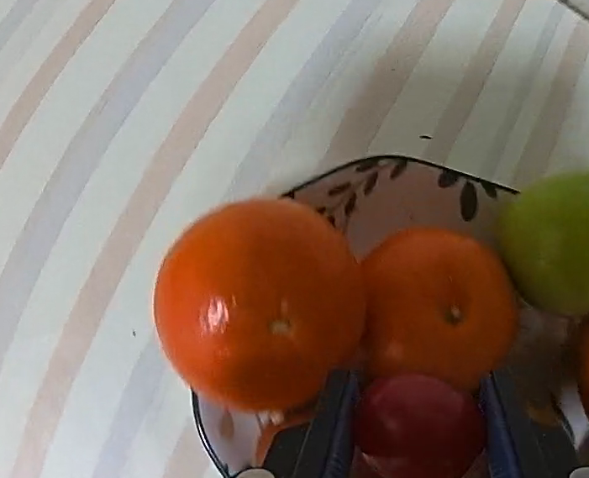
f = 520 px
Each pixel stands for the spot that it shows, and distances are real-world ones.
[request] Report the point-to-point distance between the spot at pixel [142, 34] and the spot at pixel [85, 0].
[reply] Approximately 1.6 inches.
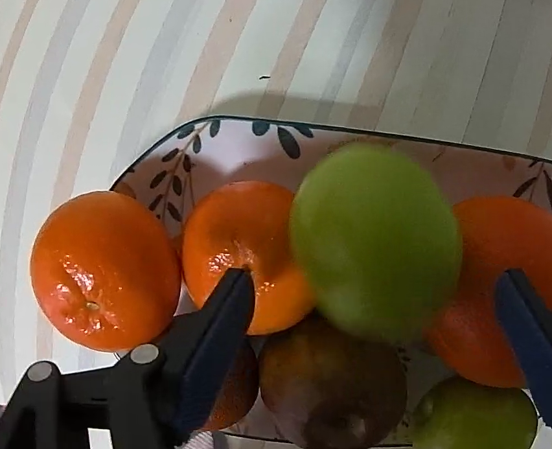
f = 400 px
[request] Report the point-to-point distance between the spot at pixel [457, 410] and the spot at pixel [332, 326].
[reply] Approximately 2.6 inches.
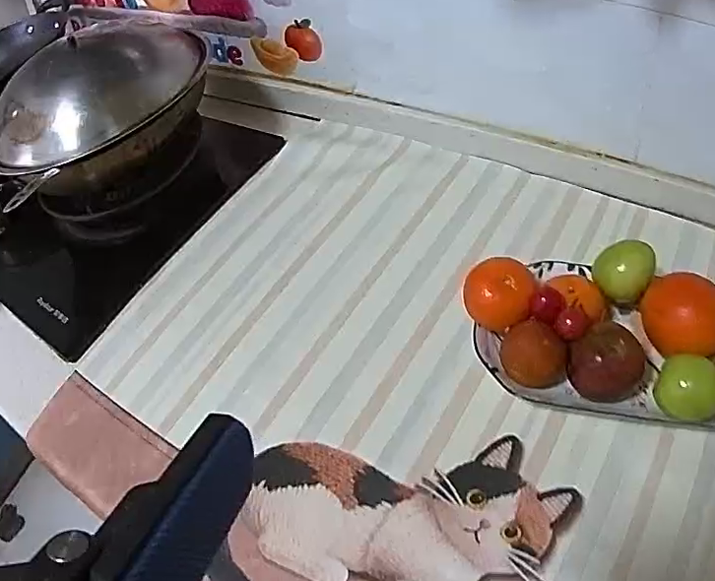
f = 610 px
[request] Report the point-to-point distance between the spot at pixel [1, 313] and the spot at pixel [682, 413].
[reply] Approximately 29.3 inches.
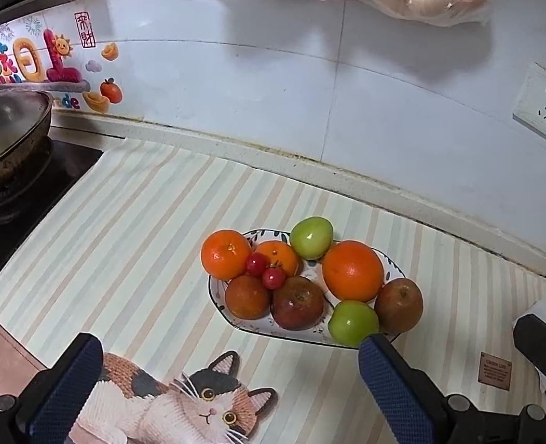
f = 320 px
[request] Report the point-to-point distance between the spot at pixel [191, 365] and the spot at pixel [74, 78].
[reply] Approximately 25.3 inches.
